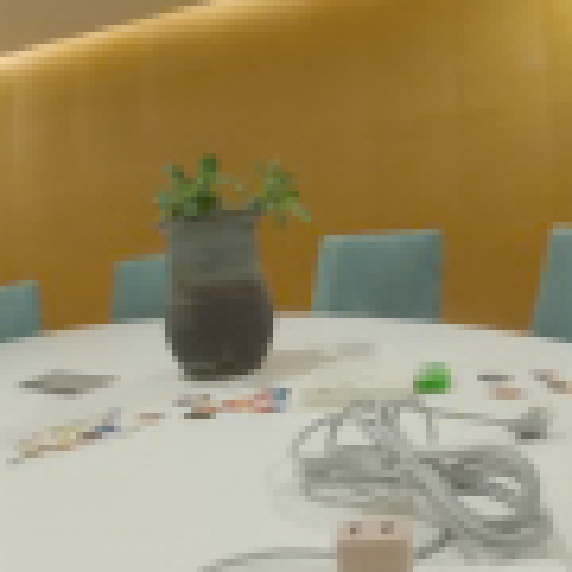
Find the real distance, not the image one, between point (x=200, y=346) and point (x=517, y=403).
0.52 m
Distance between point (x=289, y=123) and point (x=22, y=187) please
1.84 m
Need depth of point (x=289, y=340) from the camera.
1.26 m
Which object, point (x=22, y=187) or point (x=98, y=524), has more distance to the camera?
point (x=22, y=187)
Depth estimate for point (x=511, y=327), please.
2.72 m
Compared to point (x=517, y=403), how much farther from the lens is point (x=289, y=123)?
2.68 m
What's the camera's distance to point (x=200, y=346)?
0.93 m
